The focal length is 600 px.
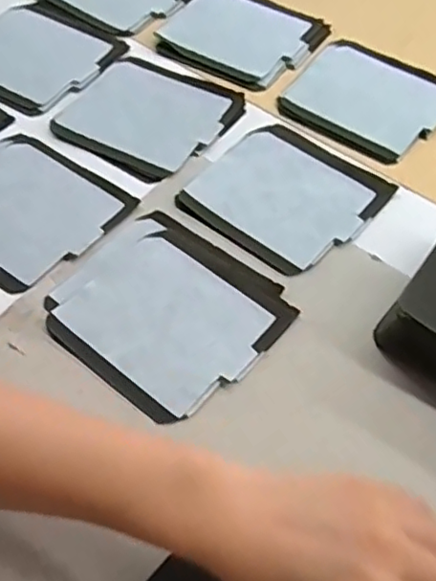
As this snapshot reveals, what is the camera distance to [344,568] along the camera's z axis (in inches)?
10.63

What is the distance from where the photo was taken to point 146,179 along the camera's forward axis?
0.534 metres

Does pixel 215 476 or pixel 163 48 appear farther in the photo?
pixel 163 48

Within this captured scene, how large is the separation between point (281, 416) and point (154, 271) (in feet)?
0.490

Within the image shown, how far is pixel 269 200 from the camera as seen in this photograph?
1.710 ft

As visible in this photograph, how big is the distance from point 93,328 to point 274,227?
0.172 m

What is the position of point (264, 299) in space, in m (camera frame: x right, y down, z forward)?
(0.035, 0.007, 0.460)

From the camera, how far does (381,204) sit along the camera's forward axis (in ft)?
1.699

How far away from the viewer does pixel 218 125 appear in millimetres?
571

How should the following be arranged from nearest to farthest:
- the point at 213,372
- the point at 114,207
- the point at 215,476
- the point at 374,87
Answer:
the point at 215,476 → the point at 213,372 → the point at 114,207 → the point at 374,87

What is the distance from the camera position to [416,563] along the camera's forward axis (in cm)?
27.5

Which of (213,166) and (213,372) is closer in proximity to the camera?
(213,372)

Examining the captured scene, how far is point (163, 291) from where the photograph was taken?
0.457 meters

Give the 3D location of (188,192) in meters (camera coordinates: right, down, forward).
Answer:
(-0.025, -0.082, 0.522)

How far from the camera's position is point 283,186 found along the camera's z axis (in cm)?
53.1

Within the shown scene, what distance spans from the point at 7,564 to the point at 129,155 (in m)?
0.342

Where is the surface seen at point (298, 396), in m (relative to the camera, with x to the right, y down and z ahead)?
(0.057, 0.076, 0.423)

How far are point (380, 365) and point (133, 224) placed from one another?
22.7 centimetres

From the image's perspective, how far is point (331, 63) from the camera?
2.034 feet

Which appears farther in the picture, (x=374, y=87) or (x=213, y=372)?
(x=374, y=87)

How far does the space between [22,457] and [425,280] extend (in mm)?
282

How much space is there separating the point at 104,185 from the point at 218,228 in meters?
0.107

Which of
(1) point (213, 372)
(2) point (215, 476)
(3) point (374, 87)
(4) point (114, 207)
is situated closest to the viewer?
(2) point (215, 476)
